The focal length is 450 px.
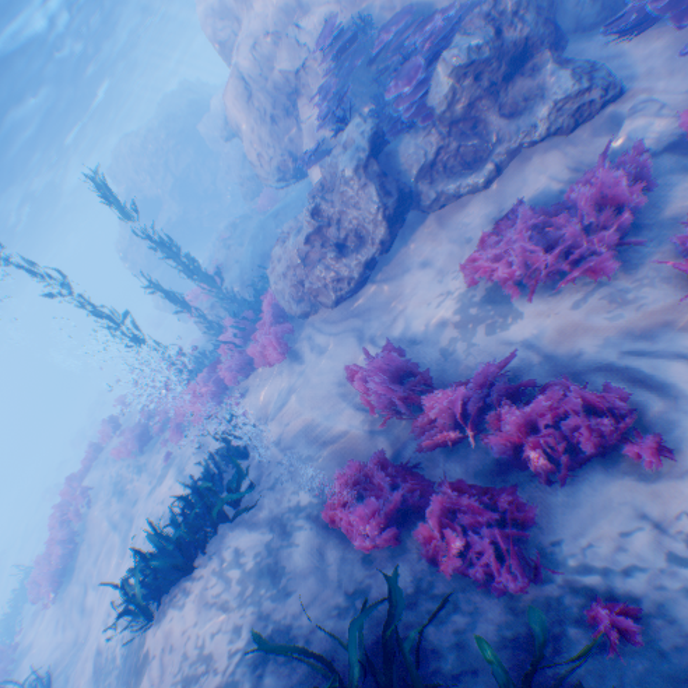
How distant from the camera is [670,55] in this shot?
7018 mm

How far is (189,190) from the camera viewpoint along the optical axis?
29.6 meters

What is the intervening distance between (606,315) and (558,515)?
2581 mm

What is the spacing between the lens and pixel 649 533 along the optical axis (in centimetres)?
373

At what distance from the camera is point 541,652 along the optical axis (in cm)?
334

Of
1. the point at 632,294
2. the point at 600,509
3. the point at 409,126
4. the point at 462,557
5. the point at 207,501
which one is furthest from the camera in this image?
the point at 409,126

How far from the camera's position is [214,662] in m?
4.77

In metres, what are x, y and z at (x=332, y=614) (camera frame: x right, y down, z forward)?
(-0.13, 2.88, 4.54)

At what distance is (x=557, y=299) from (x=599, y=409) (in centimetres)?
200

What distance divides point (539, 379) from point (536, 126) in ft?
13.3

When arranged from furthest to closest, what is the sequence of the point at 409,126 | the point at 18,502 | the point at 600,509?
the point at 18,502, the point at 409,126, the point at 600,509

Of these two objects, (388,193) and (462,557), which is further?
(388,193)

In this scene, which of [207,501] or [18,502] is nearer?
[207,501]

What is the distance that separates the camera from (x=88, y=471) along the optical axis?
681 inches

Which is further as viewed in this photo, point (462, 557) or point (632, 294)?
point (632, 294)

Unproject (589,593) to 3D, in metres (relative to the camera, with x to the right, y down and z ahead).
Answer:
(1.98, 2.04, 3.63)

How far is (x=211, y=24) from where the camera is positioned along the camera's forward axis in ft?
53.7

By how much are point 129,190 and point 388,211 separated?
1061 inches

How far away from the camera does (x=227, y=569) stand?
19.4 ft

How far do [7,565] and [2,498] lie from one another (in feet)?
153

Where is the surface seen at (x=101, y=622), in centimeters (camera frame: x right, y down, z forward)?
(-587, 675, 994)

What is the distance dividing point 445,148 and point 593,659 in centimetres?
768

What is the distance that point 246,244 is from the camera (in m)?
18.4
